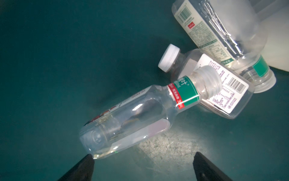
Distance (the surface at 189,80, the surface at 150,28) - 128 mm
additional distance the surface at 150,28 beyond the surface at 179,5 - 48 mm
depth to the surface at 61,133 - 204 mm
